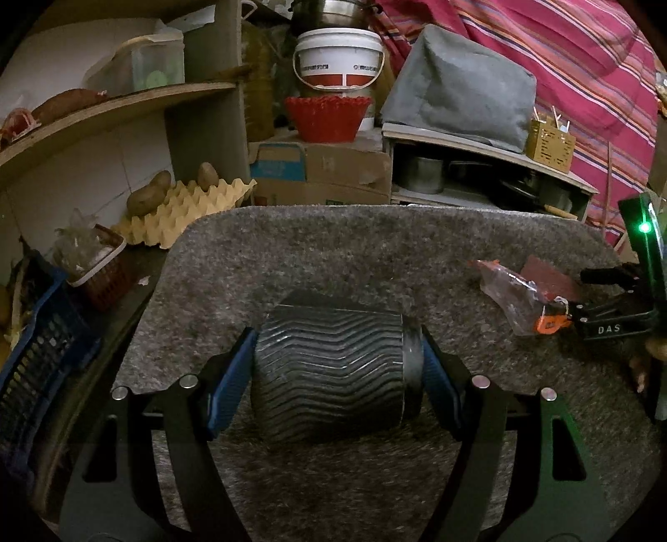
depth excess of the egg tray near (184, 209) over the grey felt mat near (334, 250) - 235 millimetres
the grey felt mat near (334, 250) distance from the low shelf near (480, 159) - 734 millimetres
spatial distance the dark ribbed cup near (329, 367) to the cardboard box near (321, 173) - 553 millimetres
camera-nearest of the low shelf near (480, 159) and the red basket near (327, 117) - the red basket
the white bucket near (338, 56) depth (from camera) - 596 millimetres
3D distance between the spot at (231, 73) and the red basket near (327, 117) - 261 millimetres
camera range to the dark ribbed cup near (329, 367) - 89 millimetres
